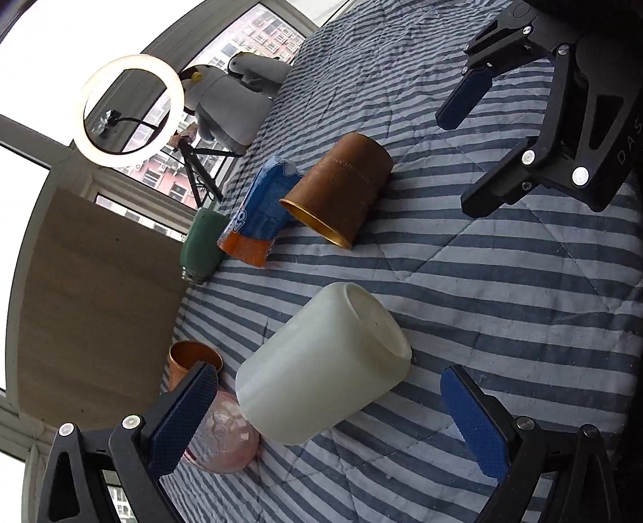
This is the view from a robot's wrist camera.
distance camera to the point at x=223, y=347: 13.2 in
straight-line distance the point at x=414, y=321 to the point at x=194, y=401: 5.5 in
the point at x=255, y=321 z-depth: 11.9 in
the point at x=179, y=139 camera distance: 19.8 in
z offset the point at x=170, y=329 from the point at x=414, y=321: 14.0 in
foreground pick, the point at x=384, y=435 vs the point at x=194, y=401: the point at x=194, y=401
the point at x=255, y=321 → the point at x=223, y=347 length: 3.1 in
